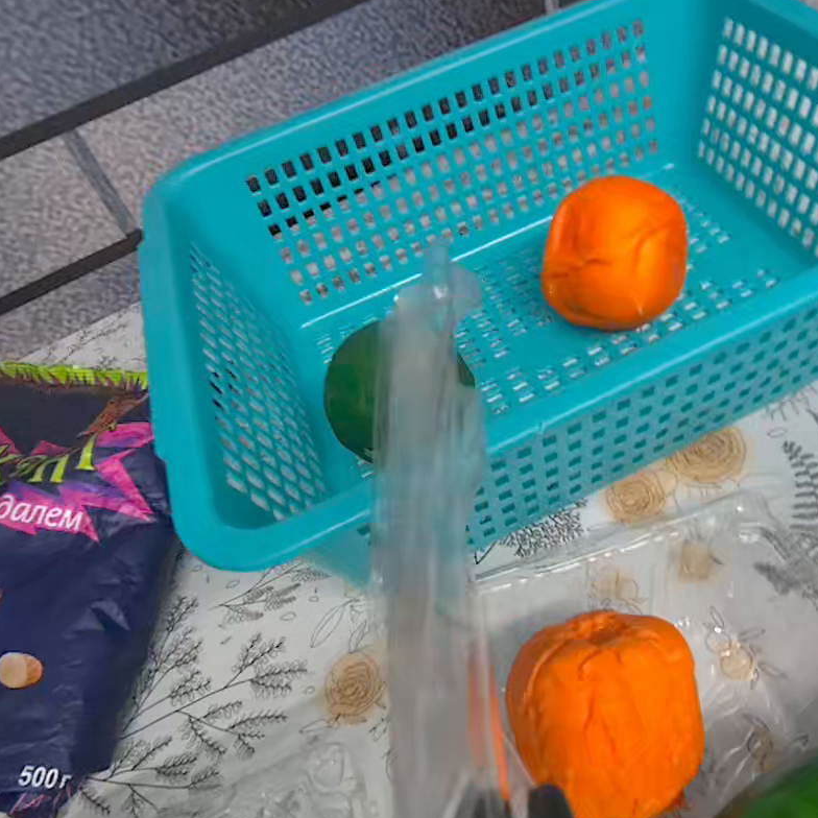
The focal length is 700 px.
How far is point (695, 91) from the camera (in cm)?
43.1
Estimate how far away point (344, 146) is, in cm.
39.4
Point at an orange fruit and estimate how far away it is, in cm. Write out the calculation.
Position in the image: (614, 268)
Edges: (548, 243), (686, 263)
Size in the image = sqrt((686 - 548)^2 + (263 - 243)^2) = 139 px
Actual size: about 7.0 cm
Distance = focal length * actual size / size in the image = 700 * 7.0 / 139 = 35.3 cm
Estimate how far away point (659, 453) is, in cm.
32.3
